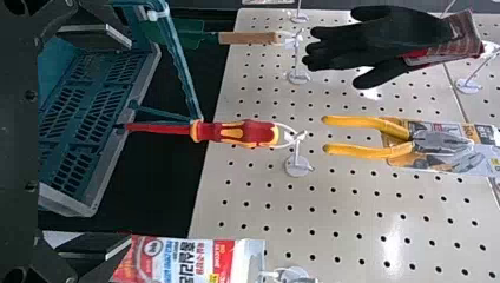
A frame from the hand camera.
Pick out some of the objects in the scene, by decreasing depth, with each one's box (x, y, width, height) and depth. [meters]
1. white pegboard hook: [288, 0, 21, 24], 0.551 m
2. white pegboard hook: [288, 28, 23, 57], 0.454 m
3. white pegboard hook: [284, 130, 31, 47], 0.362 m
4. black glove: [302, 6, 152, 82], 0.353 m
5. silicone sealant package: [404, 9, 81, 57], 0.326 m
6. red screwdriver: [124, 119, 155, 28], 0.284 m
7. yellow handled pliers: [322, 116, 151, 43], 0.282 m
8. silicone sealant package: [111, 236, 154, 47], 0.216 m

